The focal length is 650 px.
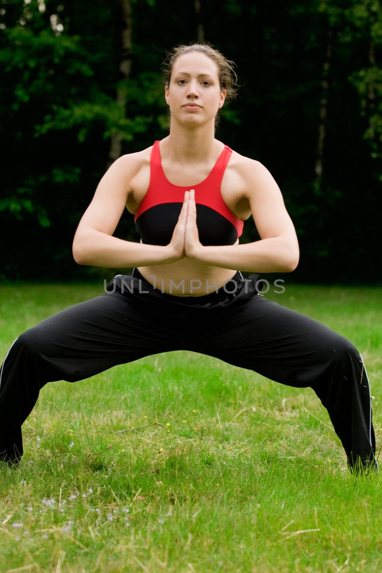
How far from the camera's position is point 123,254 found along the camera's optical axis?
322 cm

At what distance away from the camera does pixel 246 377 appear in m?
5.95

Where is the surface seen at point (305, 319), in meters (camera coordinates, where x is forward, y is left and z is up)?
(3.47, -0.62, -0.18)

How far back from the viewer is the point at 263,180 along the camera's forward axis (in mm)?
3444

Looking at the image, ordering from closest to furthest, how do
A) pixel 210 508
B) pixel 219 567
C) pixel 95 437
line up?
pixel 219 567
pixel 210 508
pixel 95 437

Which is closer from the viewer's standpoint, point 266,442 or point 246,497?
point 246,497

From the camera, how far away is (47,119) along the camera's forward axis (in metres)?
15.2

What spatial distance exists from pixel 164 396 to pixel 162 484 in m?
1.82

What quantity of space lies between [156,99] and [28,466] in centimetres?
1374

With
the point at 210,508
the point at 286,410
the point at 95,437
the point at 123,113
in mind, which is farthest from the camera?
the point at 123,113

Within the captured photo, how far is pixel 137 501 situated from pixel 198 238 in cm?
132

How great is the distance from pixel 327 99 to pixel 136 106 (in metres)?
6.47

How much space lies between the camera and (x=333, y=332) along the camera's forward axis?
11.2ft

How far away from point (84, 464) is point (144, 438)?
61 centimetres

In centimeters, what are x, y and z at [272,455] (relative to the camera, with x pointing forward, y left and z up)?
(390, -49, -102)

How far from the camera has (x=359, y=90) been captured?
16191 millimetres

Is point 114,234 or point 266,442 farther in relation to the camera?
point 114,234

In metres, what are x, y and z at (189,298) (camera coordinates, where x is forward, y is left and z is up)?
(3.59, 0.01, -0.07)

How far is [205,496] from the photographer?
3.17m

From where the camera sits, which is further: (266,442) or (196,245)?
(266,442)

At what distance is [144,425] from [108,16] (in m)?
16.3

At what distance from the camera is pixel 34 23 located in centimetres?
1565

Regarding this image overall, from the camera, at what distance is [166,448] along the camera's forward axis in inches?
156
